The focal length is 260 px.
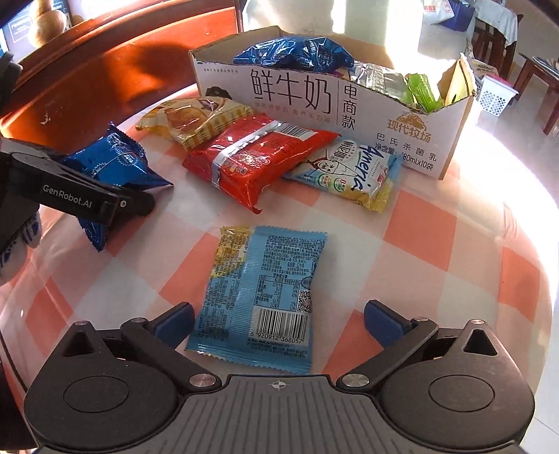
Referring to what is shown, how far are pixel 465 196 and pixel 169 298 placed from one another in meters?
0.26

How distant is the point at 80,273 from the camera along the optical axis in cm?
16.8

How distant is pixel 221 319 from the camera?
13.6 centimetres

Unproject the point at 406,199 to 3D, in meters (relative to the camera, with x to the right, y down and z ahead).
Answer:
(0.104, -0.035, 0.193)

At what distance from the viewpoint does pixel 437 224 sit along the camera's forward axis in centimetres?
18.1

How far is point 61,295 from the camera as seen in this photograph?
157 millimetres

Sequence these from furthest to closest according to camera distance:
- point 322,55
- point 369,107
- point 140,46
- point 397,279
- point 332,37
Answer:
point 332,37 → point 140,46 → point 322,55 → point 369,107 → point 397,279

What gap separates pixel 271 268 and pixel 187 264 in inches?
2.43

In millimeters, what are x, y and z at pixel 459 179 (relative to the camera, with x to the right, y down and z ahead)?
(177, -62, 207)

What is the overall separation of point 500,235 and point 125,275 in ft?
1.03

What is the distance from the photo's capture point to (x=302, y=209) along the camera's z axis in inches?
7.48

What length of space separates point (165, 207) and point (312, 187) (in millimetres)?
119

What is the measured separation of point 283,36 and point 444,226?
373 millimetres

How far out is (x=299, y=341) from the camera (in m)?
0.13

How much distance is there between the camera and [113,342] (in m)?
0.07

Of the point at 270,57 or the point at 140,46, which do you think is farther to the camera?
the point at 140,46

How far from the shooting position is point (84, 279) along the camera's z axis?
16.4 cm

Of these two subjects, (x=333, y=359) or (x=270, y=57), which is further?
(x=270, y=57)

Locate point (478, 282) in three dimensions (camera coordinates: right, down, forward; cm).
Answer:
(15.2, 3.1, 15.6)

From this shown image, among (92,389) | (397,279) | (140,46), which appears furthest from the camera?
(140,46)

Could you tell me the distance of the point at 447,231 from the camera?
17.8 cm

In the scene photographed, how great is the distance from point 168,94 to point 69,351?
410 mm

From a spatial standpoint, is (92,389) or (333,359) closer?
(92,389)
